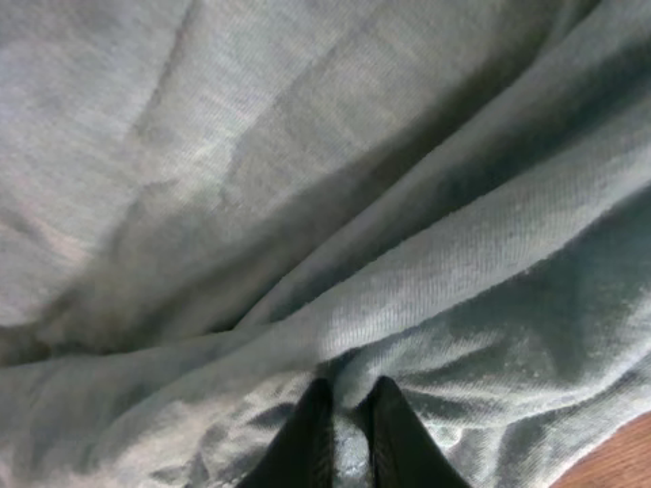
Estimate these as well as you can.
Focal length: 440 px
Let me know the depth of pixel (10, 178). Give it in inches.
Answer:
3.6 inches
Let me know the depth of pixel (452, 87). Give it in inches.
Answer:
2.7 inches
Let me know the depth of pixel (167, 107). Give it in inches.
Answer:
3.1 inches
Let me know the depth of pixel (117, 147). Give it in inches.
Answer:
3.4 inches
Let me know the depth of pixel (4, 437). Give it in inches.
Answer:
4.1 inches
